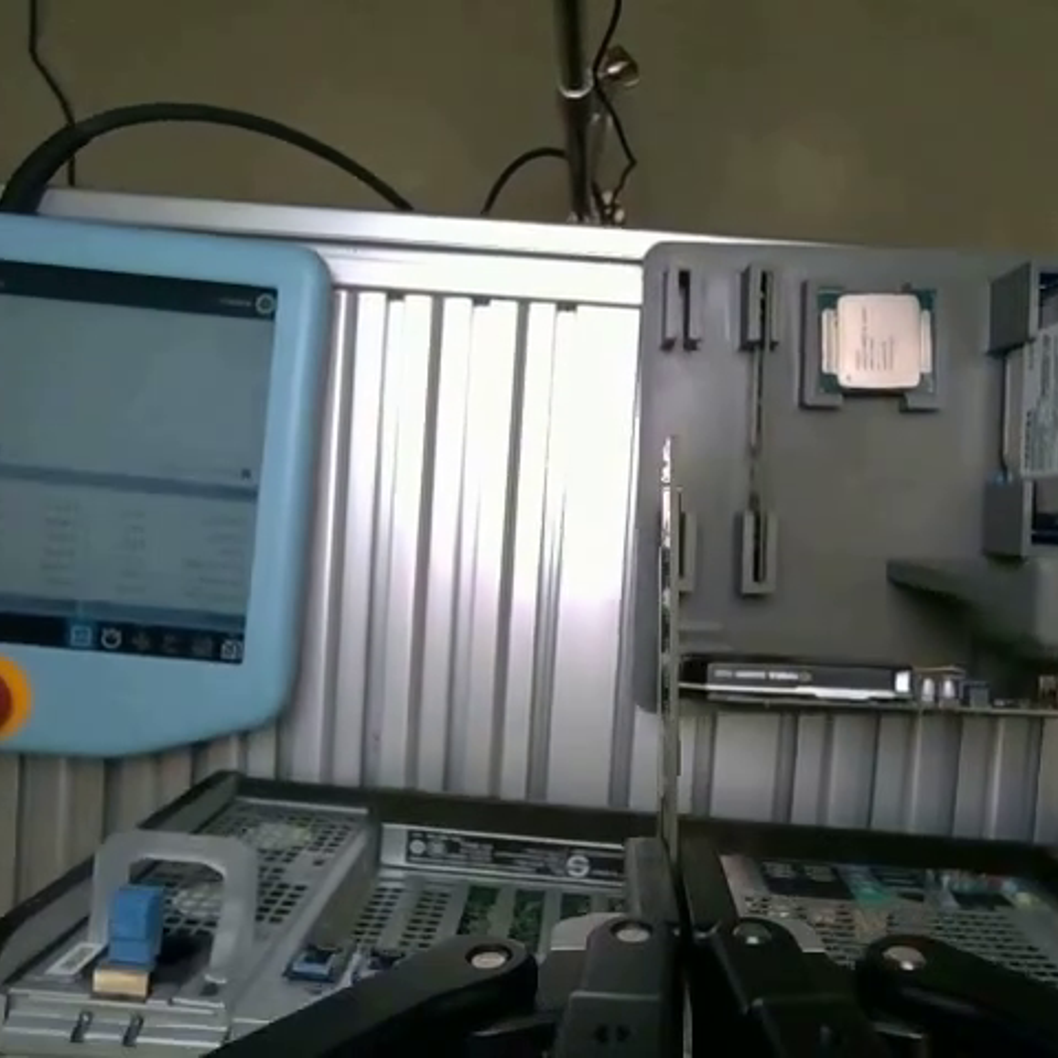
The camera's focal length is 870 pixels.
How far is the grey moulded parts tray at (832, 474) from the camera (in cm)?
40.7
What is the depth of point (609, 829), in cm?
39.8
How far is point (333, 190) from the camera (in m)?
1.252
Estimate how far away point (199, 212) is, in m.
0.398
